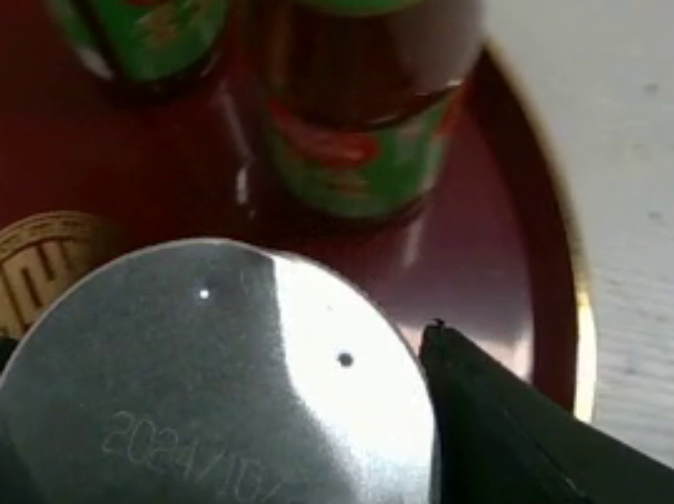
the silver-topped white cylinder at pixel (204, 447) distance from lens: 4.4 inches
pixel (281, 379) ↔ the silver-topped white cylinder at pixel (204, 447) distance: 0.5 inches
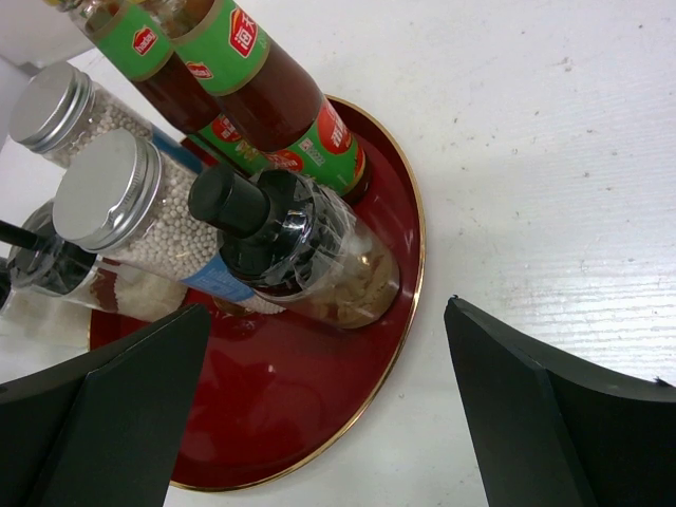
the nozzle-capped jar at pixel (296, 248) distance from lens: 7.0 inches
pixel (251, 186) ↔ the nozzle-capped jar at pixel (296, 248) distance: 1.2 inches
